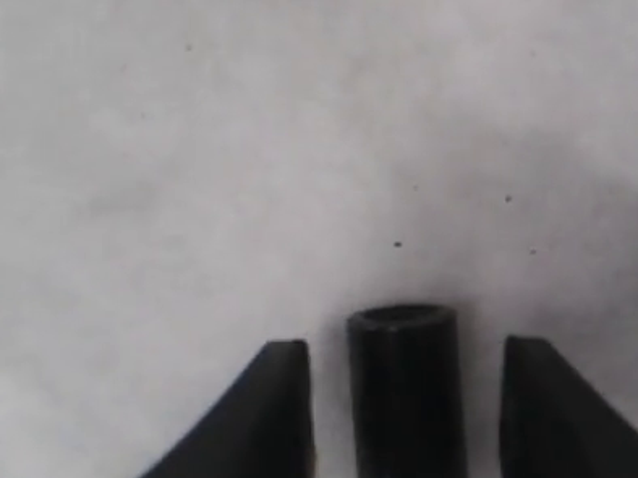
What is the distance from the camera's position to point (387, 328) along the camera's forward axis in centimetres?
13.0

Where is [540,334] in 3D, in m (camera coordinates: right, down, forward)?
(0.040, 0.017, 0.144)

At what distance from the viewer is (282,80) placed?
0.483ft

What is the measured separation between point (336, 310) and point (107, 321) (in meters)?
0.04

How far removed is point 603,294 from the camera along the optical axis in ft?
0.47

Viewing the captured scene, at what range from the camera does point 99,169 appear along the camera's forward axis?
0.15m

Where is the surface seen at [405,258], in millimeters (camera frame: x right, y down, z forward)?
(16, 4, 147)

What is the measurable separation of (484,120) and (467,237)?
22mm

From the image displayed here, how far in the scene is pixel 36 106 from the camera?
0.510 feet

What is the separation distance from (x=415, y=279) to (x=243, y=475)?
0.07 meters

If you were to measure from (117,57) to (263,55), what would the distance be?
0.03 meters

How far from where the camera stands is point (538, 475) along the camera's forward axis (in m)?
0.10

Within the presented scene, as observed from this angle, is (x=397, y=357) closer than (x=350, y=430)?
Yes

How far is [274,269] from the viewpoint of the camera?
0.15 meters

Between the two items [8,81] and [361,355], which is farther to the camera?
[8,81]

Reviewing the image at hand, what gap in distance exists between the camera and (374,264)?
0.15 meters

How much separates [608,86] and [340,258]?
0.189ft

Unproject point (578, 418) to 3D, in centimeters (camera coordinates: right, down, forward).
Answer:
(2.9, 2.0, 9.0)

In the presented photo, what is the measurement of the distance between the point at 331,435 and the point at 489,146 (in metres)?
0.06

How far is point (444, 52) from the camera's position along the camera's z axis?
14.2 centimetres
